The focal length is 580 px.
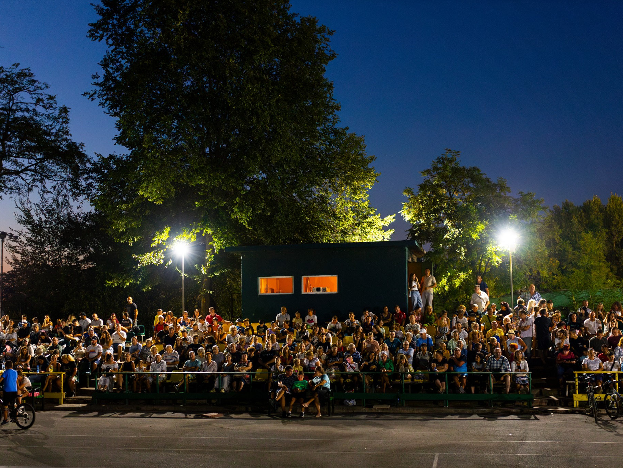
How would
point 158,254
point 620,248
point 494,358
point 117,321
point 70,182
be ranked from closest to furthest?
point 494,358 < point 117,321 < point 158,254 < point 70,182 < point 620,248

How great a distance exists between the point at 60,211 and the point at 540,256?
33956 mm

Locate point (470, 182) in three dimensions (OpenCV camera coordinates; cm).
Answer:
(1120, -360, 4059)

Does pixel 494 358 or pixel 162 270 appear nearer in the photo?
pixel 494 358

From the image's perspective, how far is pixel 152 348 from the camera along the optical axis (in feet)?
60.3

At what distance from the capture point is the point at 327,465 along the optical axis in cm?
1015

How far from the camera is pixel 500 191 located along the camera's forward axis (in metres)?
42.0

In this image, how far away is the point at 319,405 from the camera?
15.1 m

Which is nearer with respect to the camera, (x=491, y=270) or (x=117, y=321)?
(x=117, y=321)

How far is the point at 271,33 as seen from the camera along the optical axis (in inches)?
1024

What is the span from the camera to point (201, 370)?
17.4m

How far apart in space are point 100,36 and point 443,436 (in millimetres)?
23972

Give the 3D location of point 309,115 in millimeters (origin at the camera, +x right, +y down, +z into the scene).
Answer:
(-91, -5915, 28849)

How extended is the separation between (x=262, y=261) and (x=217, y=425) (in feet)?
33.0

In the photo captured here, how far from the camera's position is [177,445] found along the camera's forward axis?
11.9 meters

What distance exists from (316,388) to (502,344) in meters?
6.03

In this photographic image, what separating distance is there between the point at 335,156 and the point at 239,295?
462 inches

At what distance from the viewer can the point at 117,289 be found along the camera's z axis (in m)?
36.1

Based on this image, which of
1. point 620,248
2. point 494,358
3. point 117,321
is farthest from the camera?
point 620,248

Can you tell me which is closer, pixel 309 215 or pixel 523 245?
pixel 309 215

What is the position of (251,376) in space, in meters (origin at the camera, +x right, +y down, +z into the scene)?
(-1.70, 4.03, 16.36)

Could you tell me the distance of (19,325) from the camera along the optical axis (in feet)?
75.8

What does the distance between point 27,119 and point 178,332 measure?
1771 cm
